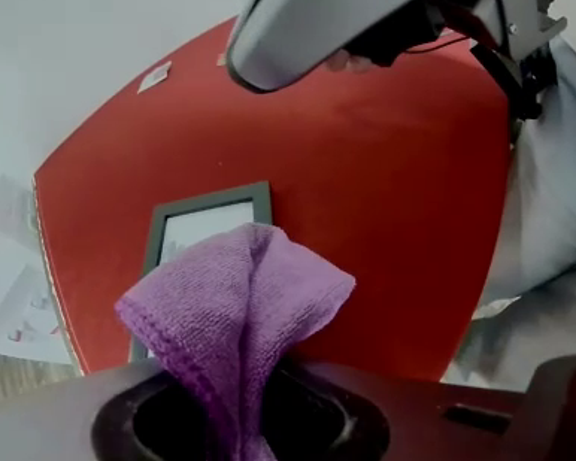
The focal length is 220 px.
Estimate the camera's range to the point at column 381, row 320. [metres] 0.136 m, roughly.
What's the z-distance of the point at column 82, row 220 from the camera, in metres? The point at column 82, row 220 sits about 0.219 m away.
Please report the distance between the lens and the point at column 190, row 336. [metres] Close to 0.060 m.
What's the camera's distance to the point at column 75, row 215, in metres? Its depth is about 0.227 m.
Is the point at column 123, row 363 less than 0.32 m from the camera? Yep.
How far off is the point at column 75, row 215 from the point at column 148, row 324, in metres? approx 0.308 m
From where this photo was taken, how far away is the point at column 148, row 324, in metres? About 0.058 m.
